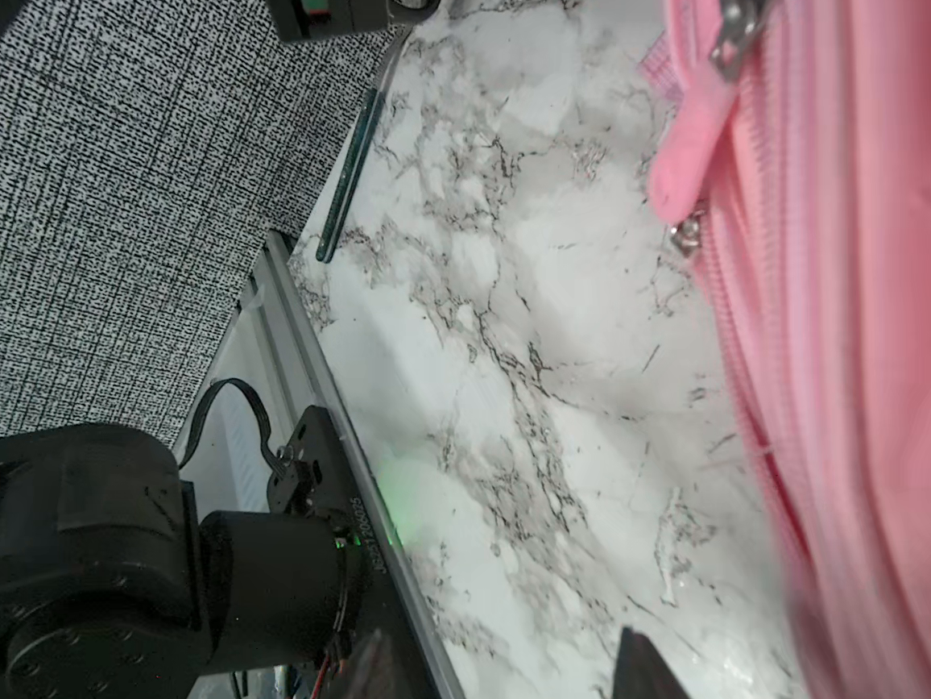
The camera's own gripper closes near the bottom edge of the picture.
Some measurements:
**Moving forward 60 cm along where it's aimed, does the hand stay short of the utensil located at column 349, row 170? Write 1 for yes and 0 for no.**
0

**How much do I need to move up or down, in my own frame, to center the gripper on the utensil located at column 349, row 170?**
Up: 3.2 cm

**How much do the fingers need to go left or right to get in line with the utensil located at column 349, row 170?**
Left: 11.5 cm

